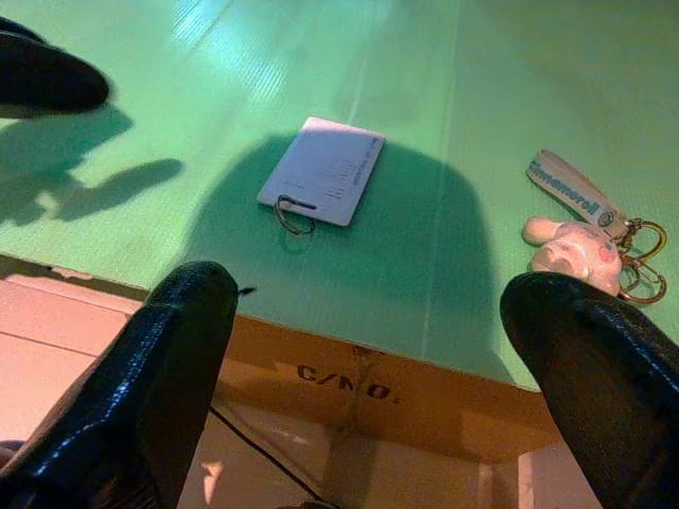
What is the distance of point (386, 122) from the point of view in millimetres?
254

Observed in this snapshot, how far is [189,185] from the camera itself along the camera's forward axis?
21.8 cm

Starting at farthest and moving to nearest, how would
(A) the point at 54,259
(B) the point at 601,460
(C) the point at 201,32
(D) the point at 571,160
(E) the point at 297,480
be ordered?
(E) the point at 297,480 > (C) the point at 201,32 > (D) the point at 571,160 > (A) the point at 54,259 > (B) the point at 601,460

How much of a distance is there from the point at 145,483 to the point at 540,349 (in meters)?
0.076

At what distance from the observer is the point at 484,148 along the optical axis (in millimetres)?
244

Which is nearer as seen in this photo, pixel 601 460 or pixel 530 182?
pixel 601 460

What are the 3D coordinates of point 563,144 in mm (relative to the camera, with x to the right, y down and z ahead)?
(128, -62, 248)

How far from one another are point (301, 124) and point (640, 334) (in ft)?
0.699

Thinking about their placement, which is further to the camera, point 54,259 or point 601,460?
point 54,259

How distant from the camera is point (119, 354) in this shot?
6.3 centimetres

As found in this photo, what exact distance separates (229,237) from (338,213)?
5.3cm

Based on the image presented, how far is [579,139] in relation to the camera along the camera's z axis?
0.251 metres

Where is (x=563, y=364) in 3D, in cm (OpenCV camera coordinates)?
(4.2, 2.1, 8.1)

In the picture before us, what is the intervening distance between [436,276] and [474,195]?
2.19 inches

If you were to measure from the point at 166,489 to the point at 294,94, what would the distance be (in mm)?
240

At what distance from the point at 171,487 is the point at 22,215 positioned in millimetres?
188

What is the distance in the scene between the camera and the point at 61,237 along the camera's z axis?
19.5 cm

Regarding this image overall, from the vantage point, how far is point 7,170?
0.214 meters

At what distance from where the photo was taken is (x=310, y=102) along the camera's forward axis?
0.858 ft

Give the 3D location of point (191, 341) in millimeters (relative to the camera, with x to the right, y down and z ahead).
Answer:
(-26, 15, 74)

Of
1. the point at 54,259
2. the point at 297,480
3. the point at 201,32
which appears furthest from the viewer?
the point at 297,480

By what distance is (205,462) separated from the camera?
72.7cm

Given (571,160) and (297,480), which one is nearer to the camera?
(571,160)
